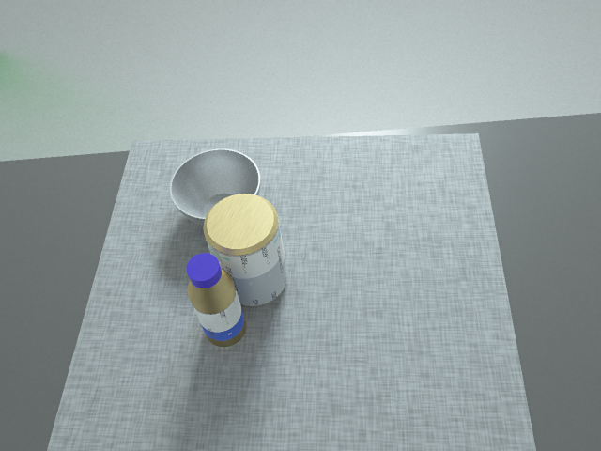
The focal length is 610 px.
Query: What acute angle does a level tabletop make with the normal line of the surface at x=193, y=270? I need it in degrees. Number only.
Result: 90
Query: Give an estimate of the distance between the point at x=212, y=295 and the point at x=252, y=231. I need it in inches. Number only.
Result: 2.8
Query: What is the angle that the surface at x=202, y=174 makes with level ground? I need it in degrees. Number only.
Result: 59
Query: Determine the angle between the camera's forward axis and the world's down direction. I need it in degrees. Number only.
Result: 36
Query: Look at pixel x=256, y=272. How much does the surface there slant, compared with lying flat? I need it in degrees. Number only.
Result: 90
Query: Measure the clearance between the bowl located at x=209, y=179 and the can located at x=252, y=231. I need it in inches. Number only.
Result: 0.8
